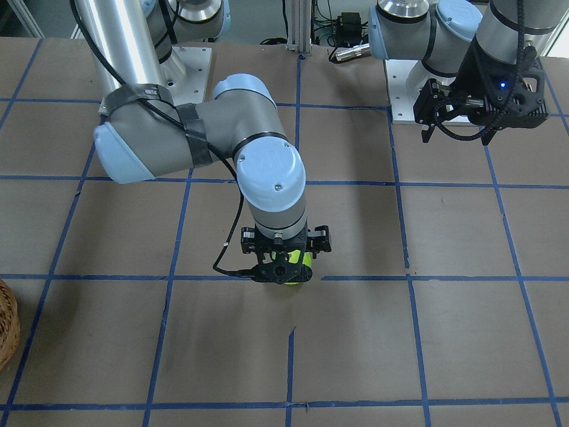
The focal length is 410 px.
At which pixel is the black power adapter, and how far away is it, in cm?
(351, 21), 221.8 cm
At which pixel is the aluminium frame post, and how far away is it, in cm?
(300, 11), 108.7 cm
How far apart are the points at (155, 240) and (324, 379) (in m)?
0.455
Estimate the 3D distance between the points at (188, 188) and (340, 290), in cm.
42.0
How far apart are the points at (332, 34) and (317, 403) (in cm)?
200.1
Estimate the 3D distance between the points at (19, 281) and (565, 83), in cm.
143.9
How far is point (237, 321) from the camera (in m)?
0.801
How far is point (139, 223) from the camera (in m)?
0.903
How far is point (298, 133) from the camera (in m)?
1.038
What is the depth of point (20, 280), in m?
0.827
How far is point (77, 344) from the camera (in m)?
0.769
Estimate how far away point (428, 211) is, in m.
0.946
